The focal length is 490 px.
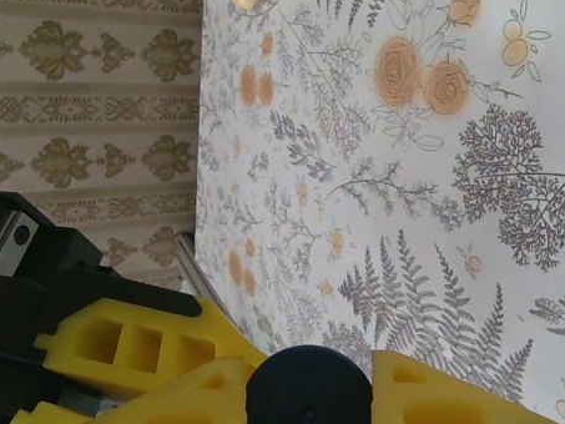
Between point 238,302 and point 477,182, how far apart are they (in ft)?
1.209

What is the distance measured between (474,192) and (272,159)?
0.228 m

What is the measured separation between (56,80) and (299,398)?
23.76 inches

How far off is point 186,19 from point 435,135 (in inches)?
18.62

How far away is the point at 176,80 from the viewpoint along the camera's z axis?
2.140 feet

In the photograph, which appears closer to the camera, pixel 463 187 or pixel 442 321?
pixel 463 187

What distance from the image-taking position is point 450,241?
0.255 metres

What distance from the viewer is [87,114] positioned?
621mm

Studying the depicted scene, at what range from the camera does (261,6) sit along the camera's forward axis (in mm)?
423

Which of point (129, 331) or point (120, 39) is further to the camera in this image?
point (120, 39)

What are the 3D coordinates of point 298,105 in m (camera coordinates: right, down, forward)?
(0.013, -0.085, 0.383)

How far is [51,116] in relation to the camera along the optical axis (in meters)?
0.603

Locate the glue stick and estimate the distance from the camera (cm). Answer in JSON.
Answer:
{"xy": [309, 407], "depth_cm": 8.8}

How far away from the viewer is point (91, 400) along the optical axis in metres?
0.142

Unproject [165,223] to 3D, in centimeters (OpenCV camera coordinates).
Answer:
(-17.4, 1.7, 73.3)

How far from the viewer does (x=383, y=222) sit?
11.99 inches

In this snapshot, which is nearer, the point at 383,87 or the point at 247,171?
the point at 383,87

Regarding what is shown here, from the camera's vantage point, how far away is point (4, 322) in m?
0.125
